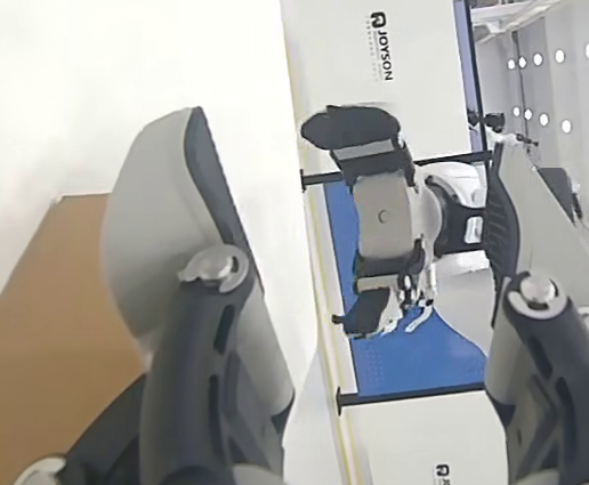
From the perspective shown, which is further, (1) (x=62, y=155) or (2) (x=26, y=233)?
(1) (x=62, y=155)

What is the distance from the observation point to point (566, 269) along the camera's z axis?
9.7cm

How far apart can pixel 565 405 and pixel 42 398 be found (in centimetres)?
18.5

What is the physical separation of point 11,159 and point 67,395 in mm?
101

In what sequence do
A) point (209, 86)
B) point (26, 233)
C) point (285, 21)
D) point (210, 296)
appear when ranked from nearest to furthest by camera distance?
point (210, 296)
point (26, 233)
point (209, 86)
point (285, 21)

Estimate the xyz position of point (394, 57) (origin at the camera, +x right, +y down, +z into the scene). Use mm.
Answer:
(534, -1011, 2880)

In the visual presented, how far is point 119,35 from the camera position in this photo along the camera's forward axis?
333 millimetres

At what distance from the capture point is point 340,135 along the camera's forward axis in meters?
0.328

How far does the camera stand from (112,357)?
8.41 inches

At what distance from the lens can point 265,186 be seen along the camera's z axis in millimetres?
620

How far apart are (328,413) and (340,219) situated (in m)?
1.144

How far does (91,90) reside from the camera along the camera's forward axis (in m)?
0.304

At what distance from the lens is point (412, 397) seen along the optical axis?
345.3 centimetres

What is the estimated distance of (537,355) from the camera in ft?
0.275

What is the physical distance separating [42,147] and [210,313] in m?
0.205

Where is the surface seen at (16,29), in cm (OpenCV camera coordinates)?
(-12.0, -9.2, 24.7)

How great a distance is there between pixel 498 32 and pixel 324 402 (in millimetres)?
4985

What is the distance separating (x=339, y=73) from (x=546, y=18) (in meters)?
4.804

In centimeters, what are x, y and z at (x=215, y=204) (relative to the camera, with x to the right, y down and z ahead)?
(-1.5, -0.7, 10.7)

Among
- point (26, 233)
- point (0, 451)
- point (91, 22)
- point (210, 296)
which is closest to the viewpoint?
point (210, 296)

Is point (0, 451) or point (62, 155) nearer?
point (0, 451)

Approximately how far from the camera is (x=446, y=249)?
415 millimetres
